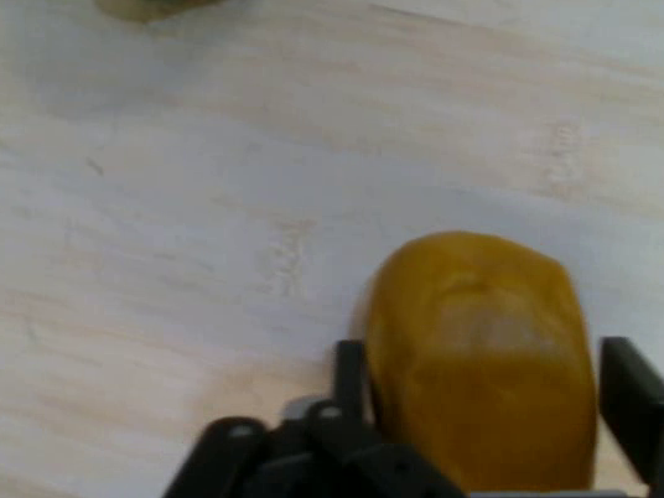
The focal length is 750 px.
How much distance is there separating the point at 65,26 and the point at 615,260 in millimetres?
174

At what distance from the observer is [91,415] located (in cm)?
21.0

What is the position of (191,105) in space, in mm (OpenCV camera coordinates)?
(-41, -41, 218)

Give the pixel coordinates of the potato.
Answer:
[484, 357]

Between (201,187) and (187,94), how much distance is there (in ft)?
0.09

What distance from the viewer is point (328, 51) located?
0.22 meters

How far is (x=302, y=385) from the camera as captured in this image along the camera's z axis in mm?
207

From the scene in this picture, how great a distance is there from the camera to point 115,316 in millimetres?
213

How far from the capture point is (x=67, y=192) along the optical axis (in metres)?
0.22

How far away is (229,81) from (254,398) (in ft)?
0.30

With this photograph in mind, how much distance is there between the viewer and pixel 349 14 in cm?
21.8

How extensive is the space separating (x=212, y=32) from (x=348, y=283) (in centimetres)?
8.4

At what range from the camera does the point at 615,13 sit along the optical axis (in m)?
0.21

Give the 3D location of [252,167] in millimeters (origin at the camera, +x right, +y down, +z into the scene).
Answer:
(-23, -23, 214)

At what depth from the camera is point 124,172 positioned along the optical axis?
0.708ft
